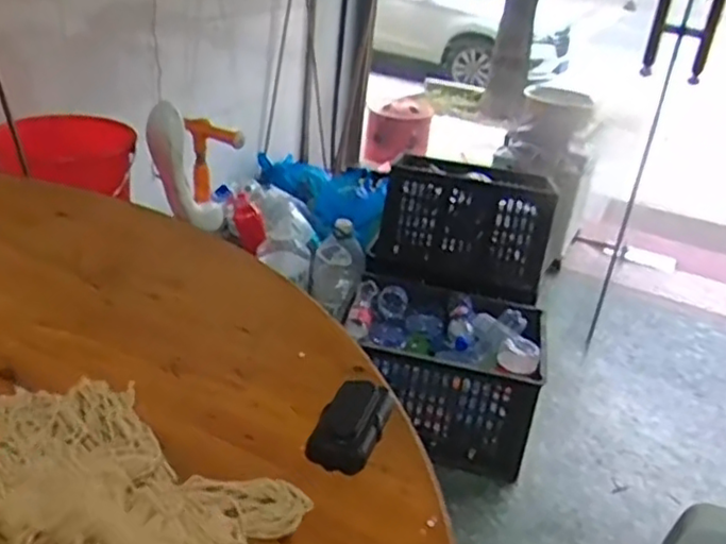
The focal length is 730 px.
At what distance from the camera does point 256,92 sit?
2.67 meters

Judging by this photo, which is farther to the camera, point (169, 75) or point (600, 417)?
point (169, 75)

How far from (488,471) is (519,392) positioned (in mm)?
226

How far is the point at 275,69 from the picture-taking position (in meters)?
2.59

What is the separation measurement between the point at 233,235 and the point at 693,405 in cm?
144.9

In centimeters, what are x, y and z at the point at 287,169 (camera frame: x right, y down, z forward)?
(-27.7, -37.7, 268.1)

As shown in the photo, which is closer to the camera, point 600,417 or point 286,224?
point 600,417

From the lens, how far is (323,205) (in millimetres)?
2582

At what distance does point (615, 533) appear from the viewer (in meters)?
1.62

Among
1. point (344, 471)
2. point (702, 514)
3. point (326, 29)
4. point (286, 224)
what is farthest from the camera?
point (326, 29)

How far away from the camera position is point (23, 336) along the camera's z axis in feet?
2.30

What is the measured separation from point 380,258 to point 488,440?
0.57 metres

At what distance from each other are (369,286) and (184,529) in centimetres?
134.9

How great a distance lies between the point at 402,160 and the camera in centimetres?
193.6

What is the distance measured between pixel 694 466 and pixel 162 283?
156.2 cm

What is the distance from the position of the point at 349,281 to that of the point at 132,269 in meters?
1.13

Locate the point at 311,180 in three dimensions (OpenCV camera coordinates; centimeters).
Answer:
(-18.4, -33.2, 263.5)

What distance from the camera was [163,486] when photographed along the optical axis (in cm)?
50.9

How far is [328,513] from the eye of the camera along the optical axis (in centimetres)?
55.8

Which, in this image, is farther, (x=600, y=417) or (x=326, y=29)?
(x=326, y=29)

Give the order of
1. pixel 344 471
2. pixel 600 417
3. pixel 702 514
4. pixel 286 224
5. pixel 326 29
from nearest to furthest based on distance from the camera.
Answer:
pixel 344 471, pixel 702 514, pixel 600 417, pixel 286 224, pixel 326 29

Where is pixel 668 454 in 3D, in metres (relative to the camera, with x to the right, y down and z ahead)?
(0.788, 0.471, 1.886)

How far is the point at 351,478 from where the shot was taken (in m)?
0.59
